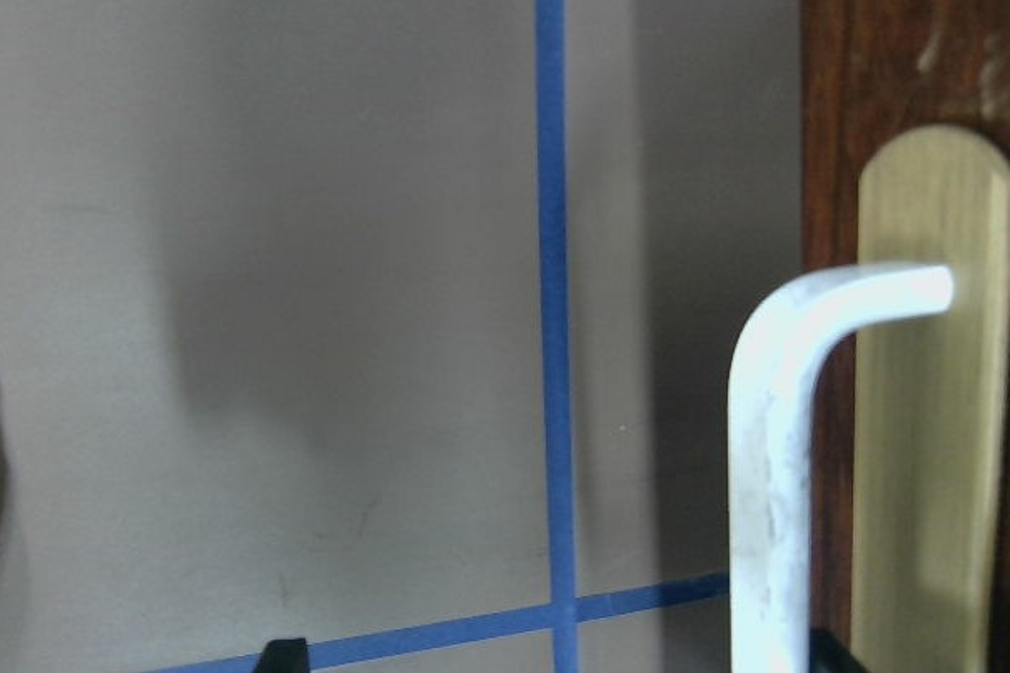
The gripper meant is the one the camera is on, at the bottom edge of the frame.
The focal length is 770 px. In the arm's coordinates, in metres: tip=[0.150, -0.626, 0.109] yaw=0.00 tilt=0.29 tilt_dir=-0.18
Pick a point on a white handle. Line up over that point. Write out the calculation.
White handle: at (788, 336)
Going straight down, the gripper lands at: (427, 490)
Offset right in the image ≈ 0.030 m
Offset up in the image ≈ 0.068 m
Image right, in the arm's axes = (cos(yaw), sin(yaw)) = (cos(0.00), sin(0.00)) = (1.000, 0.000)
Image up, in the arm's axes = (-sin(yaw), cos(yaw)) = (0.000, 1.000)
Move = offset right * image right + offset up * image up = 0.030 * (1.000, 0.000) + 0.068 * (0.000, 1.000) = (0.030, 0.068) m
Goal = tip + move = (0.150, -0.626) + (0.030, 0.068) = (0.180, -0.558) m
Length of the move = sqrt(0.030^2 + 0.068^2) = 0.074 m
Already lined up (within 0.02 m)? 0.074 >= 0.02, so no
